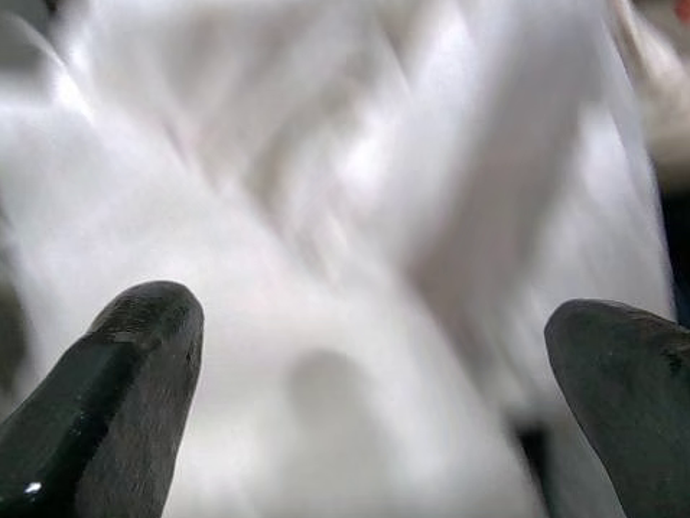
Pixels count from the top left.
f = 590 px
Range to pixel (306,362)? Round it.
6 inches
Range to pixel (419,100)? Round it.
7 inches
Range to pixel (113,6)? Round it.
8 inches
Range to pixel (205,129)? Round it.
8 inches
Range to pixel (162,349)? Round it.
3 inches
